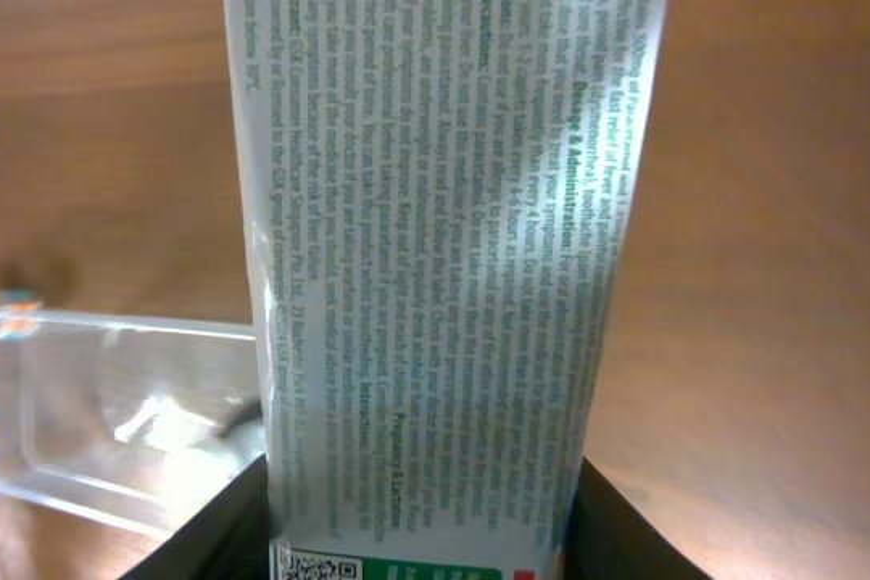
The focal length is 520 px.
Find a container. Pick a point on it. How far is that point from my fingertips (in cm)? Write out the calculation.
Where the fingertips would meet: at (392, 480), depth ≈ 9.5 cm
Container: at (110, 395), depth ≈ 46.8 cm
Forward = object depth − fingertip depth = 46.8 − 9.5 = 37.3 cm
Right of the fingertips ≈ -25.5 cm
Down from the fingertips ≈ 6.2 cm
Total distance = √(forward² + right² + down²) = √(37.3² + (-25.5)² + 6.2²) = 45.6 cm
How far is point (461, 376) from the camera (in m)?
0.070
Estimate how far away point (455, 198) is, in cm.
6.4
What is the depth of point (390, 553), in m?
0.076
